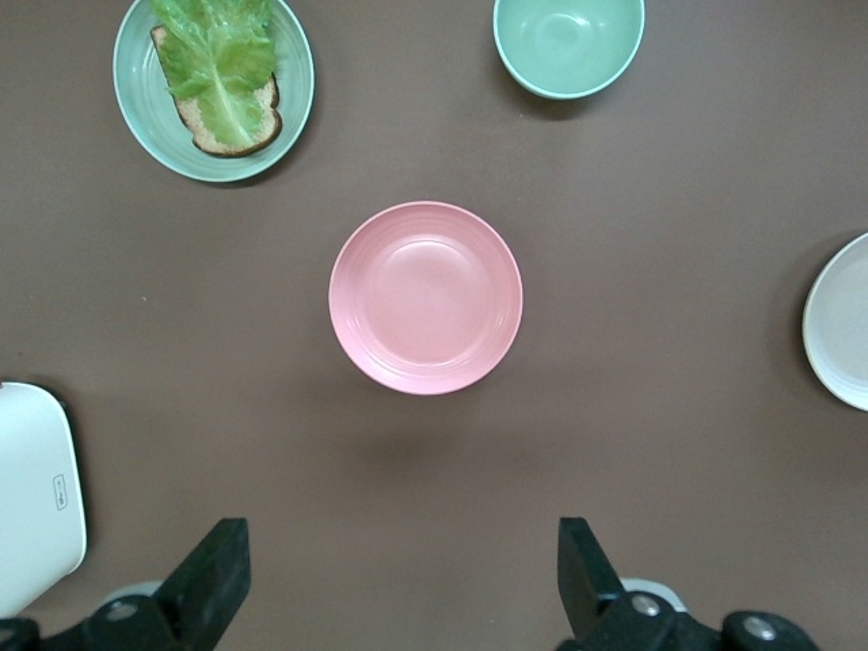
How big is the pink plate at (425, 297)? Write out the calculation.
Real span ~ 20.0 cm
Opposite edges: (328, 298), (522, 298)
Apparent span = 522 - 328 = 194 px
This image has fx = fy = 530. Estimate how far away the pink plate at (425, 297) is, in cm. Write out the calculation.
Depth = focal length * real span / apparent span = 530 * 20.0 / 194 = 54.6 cm
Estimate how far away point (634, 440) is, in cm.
57.6
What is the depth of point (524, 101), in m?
0.532
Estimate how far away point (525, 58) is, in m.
0.510
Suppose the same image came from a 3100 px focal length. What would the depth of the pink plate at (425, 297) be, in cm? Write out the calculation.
Depth = focal length * real span / apparent span = 3100 * 20.0 / 194 = 319.6 cm
